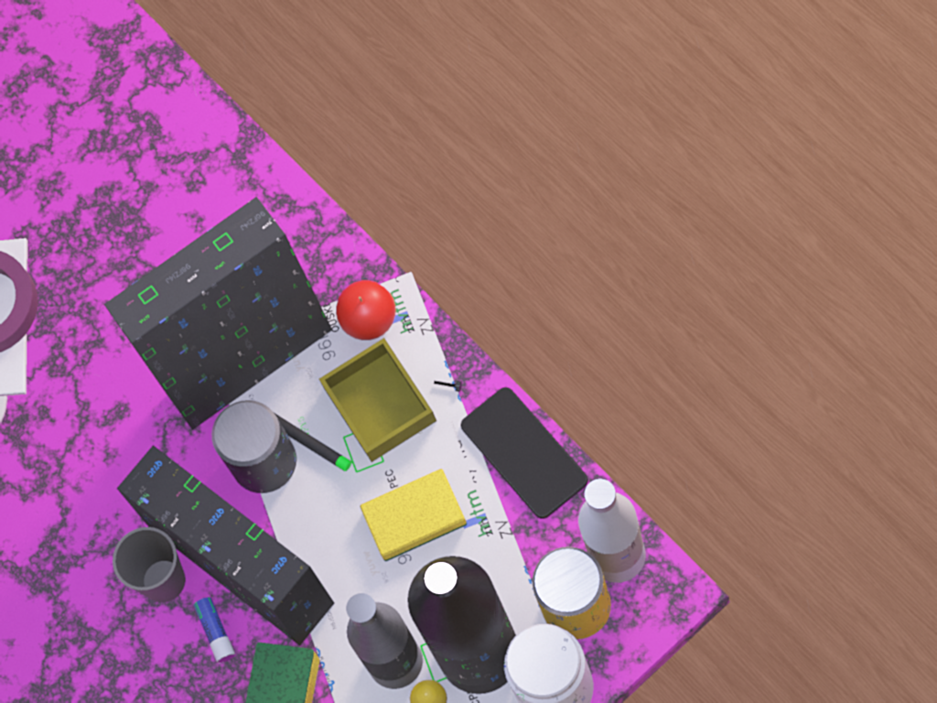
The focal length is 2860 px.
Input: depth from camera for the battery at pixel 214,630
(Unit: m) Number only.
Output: 3.07
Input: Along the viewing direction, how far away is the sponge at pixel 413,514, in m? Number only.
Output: 3.08
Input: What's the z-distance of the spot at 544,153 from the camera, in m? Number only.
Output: 4.20
